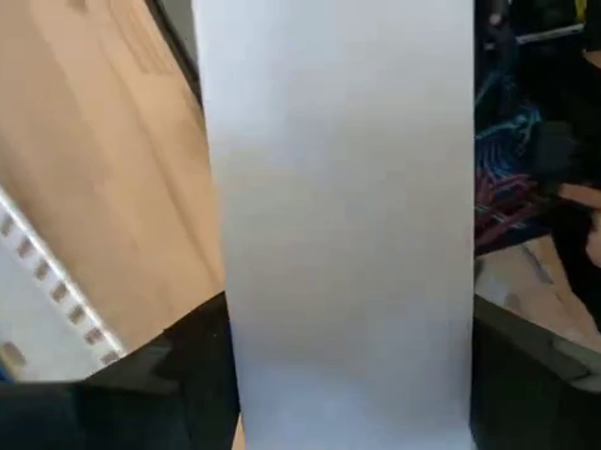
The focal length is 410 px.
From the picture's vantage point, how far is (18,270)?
234 millimetres

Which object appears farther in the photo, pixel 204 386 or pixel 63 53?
pixel 63 53

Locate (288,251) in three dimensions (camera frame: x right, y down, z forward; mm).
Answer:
(-2, 5, 78)

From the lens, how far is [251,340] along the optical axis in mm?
80

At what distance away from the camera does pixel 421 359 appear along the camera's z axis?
80 mm

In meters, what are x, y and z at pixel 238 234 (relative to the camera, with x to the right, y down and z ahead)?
(-0.012, 0.002, 0.078)

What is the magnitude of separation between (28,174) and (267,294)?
25.3 centimetres

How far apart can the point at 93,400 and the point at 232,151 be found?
4.8 cm

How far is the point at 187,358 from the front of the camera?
0.065 metres

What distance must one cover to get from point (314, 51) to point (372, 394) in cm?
6.7

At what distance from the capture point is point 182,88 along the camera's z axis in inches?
15.43

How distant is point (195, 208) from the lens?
1.109 feet

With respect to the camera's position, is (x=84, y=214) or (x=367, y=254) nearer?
(x=367, y=254)

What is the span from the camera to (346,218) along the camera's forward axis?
0.076 m

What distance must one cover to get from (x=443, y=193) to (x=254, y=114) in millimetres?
38

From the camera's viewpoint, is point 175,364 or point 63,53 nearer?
point 175,364

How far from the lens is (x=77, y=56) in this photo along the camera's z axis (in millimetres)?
329
